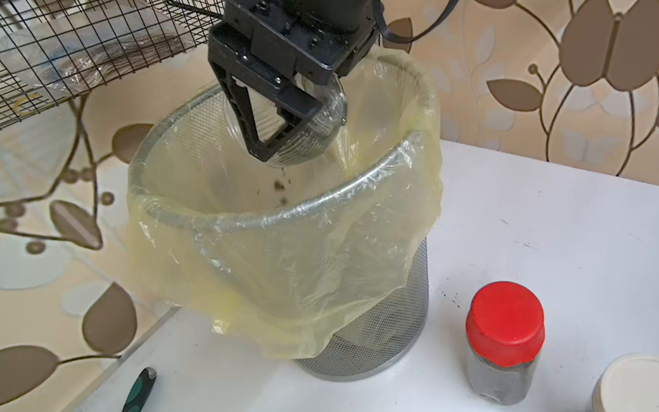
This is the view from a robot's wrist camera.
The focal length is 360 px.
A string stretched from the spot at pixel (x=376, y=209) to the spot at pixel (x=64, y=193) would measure 43 cm.
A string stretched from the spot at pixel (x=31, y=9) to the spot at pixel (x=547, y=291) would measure 65 cm.
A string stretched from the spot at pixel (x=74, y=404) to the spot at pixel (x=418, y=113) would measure 58 cm.
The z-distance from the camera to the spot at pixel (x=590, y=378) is 34 cm.
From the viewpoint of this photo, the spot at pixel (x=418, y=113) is 28 cm away.
